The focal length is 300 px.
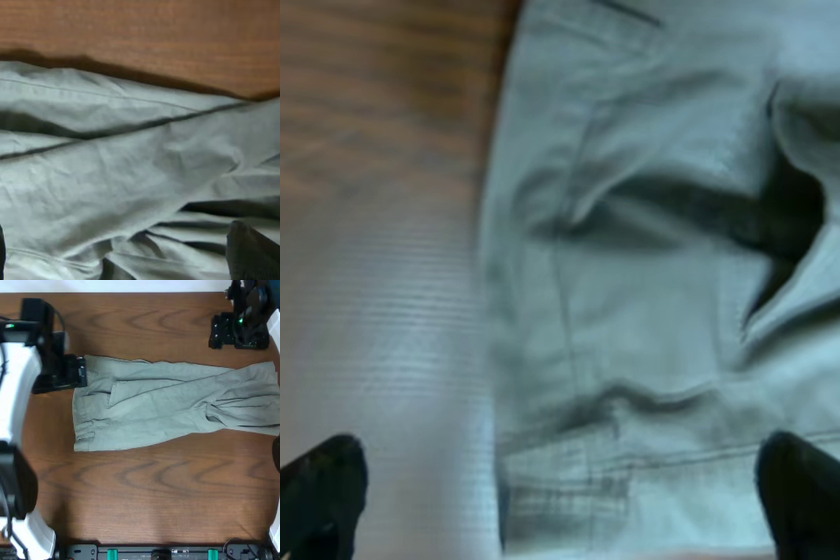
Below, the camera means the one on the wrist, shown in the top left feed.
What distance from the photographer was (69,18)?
26.6 centimetres

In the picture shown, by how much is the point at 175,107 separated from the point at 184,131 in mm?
23

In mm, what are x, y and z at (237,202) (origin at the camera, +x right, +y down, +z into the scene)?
(89, 57, 285)

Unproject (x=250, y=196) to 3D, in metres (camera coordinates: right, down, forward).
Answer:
(0.100, 0.051, 0.281)

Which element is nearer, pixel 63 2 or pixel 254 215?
pixel 63 2

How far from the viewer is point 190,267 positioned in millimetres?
284

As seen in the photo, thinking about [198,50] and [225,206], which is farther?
[225,206]

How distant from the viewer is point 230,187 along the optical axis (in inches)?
11.10

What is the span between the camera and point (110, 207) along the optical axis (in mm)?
281

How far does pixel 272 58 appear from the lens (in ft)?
0.845

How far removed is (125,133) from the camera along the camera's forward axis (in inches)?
10.82

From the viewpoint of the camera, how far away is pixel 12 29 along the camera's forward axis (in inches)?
10.72

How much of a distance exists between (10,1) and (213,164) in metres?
0.239

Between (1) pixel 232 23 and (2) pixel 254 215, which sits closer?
(1) pixel 232 23

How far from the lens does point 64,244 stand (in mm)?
280

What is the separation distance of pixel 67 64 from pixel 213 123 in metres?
0.143

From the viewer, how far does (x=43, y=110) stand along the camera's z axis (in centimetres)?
28.5

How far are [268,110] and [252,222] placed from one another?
10.0 centimetres

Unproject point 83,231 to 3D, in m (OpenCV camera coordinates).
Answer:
(-0.054, 0.087, 0.281)

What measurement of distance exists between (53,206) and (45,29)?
16.8 centimetres

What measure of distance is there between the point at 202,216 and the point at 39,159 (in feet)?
0.523
